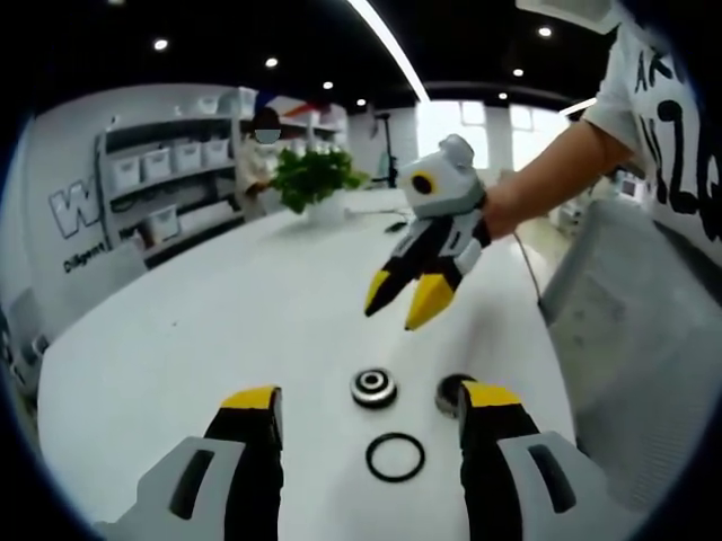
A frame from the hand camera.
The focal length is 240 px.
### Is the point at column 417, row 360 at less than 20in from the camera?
yes

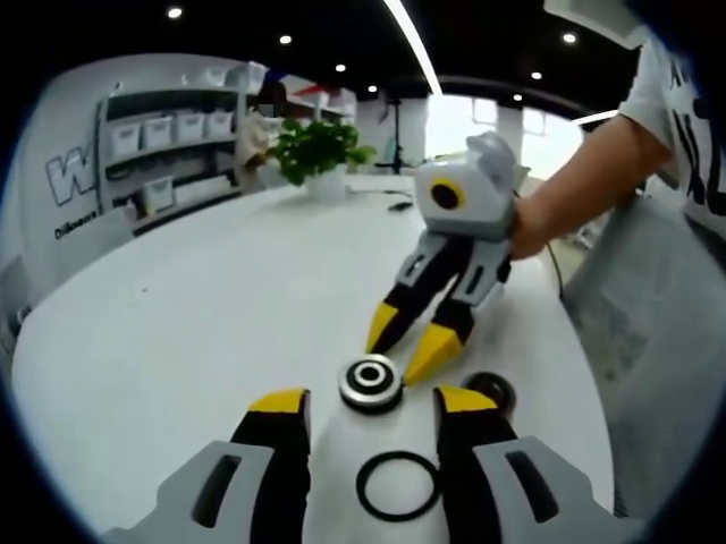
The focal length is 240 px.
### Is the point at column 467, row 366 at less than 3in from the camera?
no

